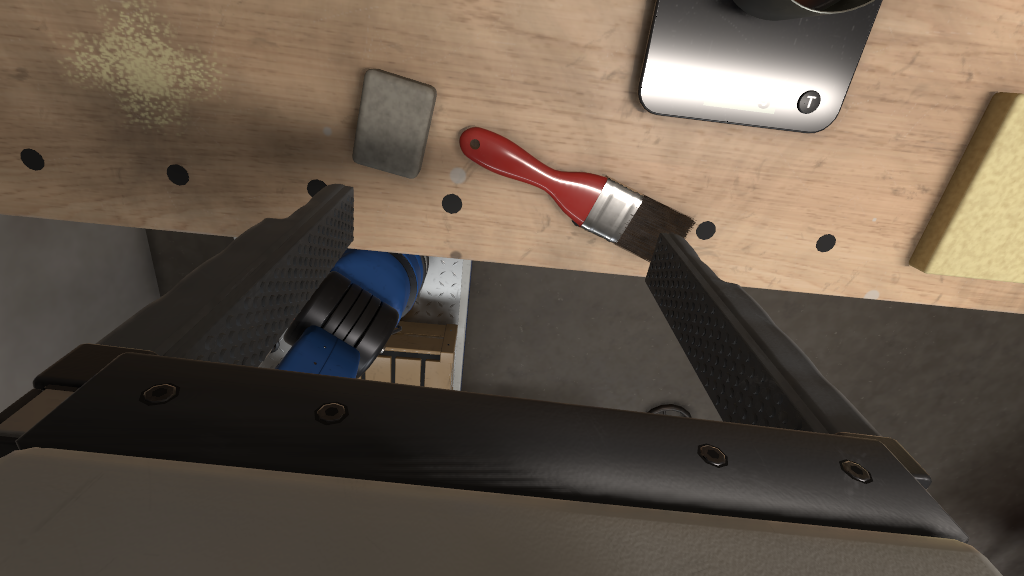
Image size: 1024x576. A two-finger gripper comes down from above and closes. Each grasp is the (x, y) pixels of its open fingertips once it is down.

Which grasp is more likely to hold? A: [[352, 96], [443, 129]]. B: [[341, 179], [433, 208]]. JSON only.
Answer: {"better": "A", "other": "misses"}

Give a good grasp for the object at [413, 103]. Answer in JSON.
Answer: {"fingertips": [[350, 109], [441, 136]]}

